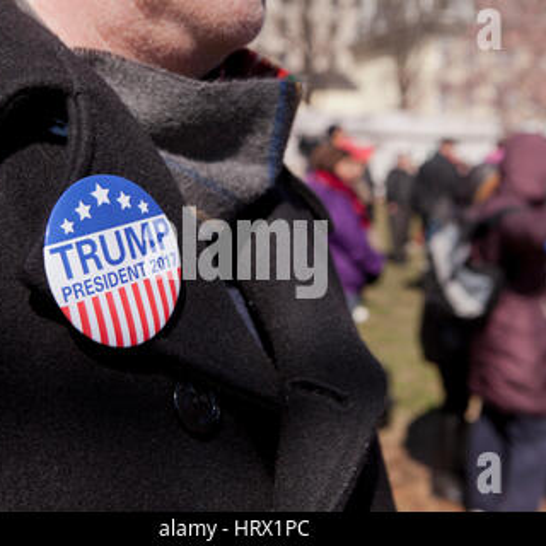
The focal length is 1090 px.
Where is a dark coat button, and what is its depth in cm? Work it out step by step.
Location: (197, 410)
Opposite edges: (178, 383), (214, 432)
Apparent size = sqrt((214 - 178)**2 + (432 - 383)**2) = 61 px
True size ~ 2.7 cm
Distance = focal length * true size / apparent size = 1090 * 2.7 / 61 = 48.2 cm
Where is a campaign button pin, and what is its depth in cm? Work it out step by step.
Location: (113, 260)
Opposite edges: (91, 176), (133, 345)
Apparent size = sqrt((133 - 91)**2 + (345 - 176)**2) = 174 px
True size ~ 7.4 cm
Distance = focal length * true size / apparent size = 1090 * 7.4 / 174 = 46.4 cm
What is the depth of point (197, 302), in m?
0.498
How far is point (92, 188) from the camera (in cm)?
46.4
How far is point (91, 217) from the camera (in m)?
0.461
